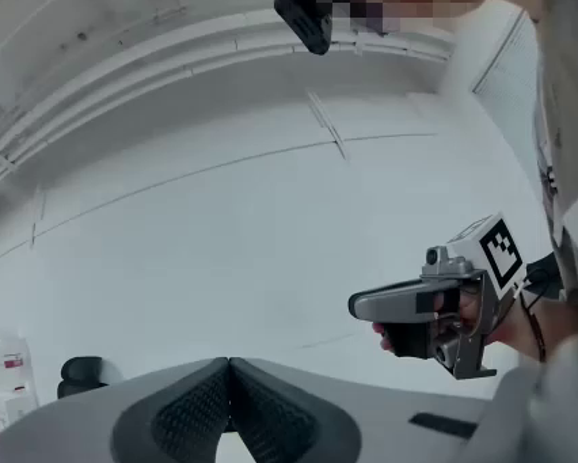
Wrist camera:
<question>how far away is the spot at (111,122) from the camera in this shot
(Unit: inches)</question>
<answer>50.3 inches</answer>
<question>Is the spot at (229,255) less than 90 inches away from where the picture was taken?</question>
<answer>Yep</answer>
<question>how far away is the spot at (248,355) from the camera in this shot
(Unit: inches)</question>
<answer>32.8 inches</answer>
